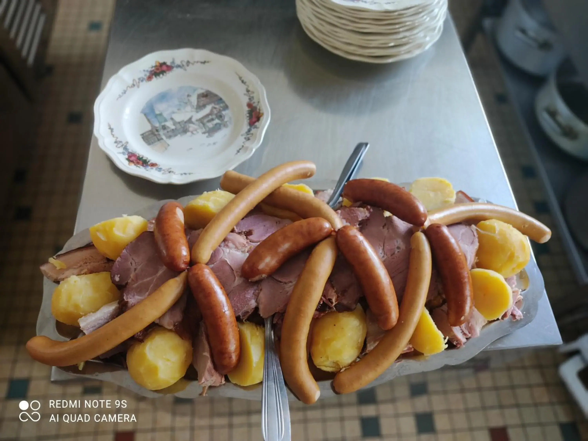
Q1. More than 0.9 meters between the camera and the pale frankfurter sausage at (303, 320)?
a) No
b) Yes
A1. a

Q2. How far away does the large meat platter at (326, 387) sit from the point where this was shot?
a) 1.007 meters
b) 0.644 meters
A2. b

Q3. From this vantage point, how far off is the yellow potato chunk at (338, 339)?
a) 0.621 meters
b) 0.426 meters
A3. a

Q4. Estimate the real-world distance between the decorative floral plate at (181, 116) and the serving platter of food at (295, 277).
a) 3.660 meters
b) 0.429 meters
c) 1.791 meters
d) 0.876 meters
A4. b

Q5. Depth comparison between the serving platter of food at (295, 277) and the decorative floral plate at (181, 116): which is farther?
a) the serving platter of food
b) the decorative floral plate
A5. b

